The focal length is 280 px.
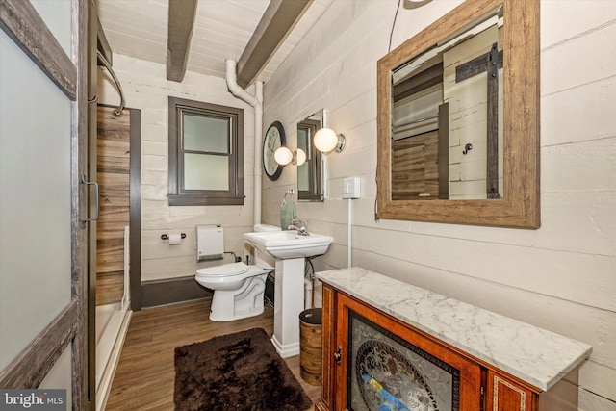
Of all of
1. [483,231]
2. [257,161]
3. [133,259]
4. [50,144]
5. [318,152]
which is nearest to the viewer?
[50,144]

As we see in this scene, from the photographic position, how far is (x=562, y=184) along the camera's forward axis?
91 cm

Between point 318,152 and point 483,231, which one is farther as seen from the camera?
point 318,152

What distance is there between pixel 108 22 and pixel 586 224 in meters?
3.43

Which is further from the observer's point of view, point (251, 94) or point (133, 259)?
point (251, 94)

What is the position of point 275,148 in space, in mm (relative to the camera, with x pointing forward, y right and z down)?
(3131, -363, -640)

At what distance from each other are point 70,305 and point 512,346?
1.41 metres

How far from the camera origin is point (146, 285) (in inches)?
119

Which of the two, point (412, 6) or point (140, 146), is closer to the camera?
point (412, 6)

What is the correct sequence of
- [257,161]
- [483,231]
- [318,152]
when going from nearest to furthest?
[483,231]
[318,152]
[257,161]

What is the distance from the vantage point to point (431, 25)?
133 centimetres

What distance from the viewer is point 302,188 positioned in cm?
252

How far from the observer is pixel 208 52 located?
112 inches

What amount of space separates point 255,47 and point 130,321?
2833 mm

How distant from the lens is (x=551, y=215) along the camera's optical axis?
93 centimetres

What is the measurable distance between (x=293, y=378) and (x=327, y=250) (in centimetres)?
88

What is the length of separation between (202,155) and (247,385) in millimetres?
2501

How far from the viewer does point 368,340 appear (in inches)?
47.8

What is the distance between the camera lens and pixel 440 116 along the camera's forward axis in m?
1.34

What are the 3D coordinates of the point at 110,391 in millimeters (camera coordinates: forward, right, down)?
(1697, -1208, 1135)

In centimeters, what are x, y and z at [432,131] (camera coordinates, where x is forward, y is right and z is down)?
(137, 62, -37)

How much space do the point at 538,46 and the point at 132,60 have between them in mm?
3451

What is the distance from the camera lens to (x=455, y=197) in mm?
1244
